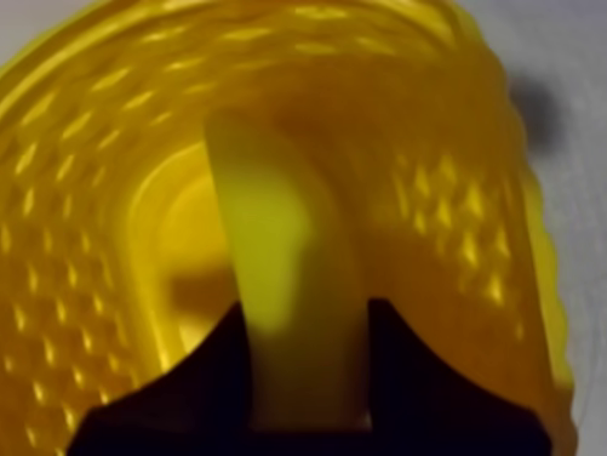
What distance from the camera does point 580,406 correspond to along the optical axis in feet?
0.644

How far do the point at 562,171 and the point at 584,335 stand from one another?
82mm

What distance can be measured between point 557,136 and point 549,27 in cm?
6.1

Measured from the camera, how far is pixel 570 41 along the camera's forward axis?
0.677 ft

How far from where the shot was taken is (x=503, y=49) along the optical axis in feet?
0.689

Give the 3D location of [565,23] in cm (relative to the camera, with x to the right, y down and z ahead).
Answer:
(13.9, -11.1, 20.7)

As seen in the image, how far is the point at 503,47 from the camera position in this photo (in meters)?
0.210

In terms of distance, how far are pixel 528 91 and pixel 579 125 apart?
32 mm

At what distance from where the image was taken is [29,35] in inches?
8.81

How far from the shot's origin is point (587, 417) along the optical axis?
7.70 inches

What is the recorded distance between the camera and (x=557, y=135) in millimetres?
205

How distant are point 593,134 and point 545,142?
0.029 meters

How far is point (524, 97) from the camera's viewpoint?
0.208 meters

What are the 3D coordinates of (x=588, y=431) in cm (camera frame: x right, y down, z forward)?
(14.6, 10.6, 19.5)
